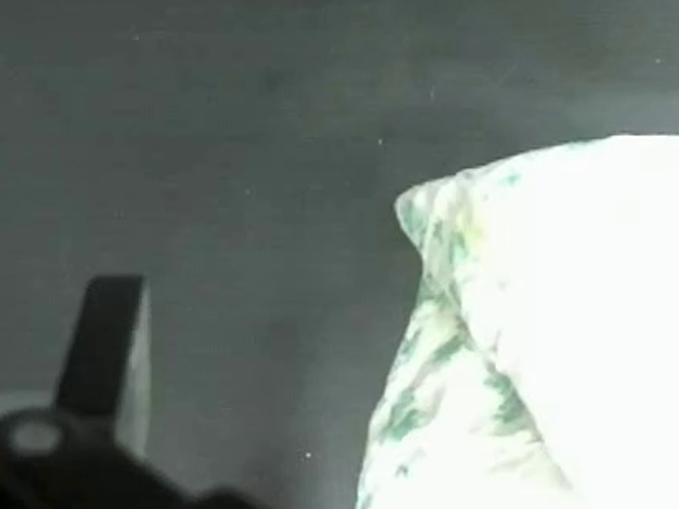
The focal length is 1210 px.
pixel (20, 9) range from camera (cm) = 47
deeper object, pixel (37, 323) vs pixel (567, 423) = pixel (37, 323)
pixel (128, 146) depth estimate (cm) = 51
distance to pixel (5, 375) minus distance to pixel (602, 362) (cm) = 24
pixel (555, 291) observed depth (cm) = 35
